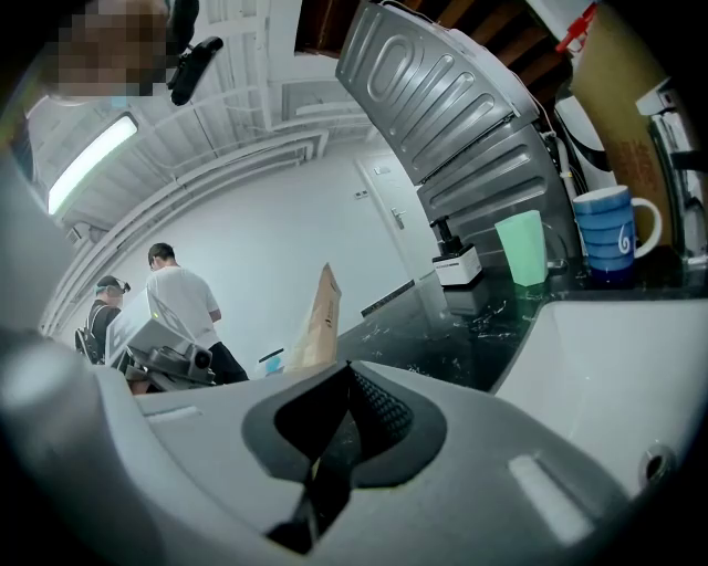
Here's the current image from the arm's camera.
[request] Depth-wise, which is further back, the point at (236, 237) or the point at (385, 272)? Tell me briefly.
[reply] Looks like the point at (385, 272).
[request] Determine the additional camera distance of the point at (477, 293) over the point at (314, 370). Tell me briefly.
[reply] 13.9 cm, approximately.
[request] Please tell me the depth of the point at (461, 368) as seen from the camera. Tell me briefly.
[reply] Around 12.8 cm.
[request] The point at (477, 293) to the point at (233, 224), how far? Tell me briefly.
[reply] ~225.8 cm
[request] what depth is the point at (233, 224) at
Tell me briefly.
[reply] Looks like 168.7 cm.
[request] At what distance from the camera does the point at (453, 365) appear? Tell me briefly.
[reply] It's about 13.8 cm away.
